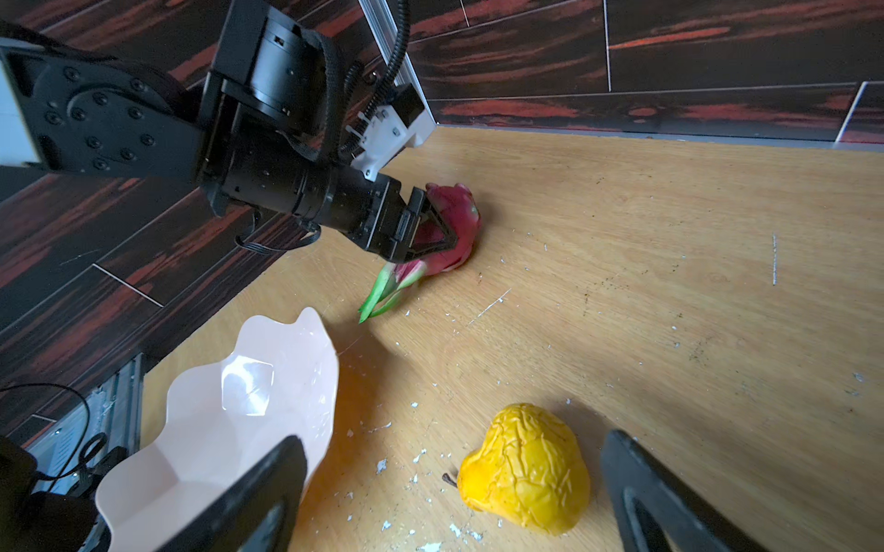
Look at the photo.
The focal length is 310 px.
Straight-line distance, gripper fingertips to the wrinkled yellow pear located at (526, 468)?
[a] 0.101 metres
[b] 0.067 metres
[a]
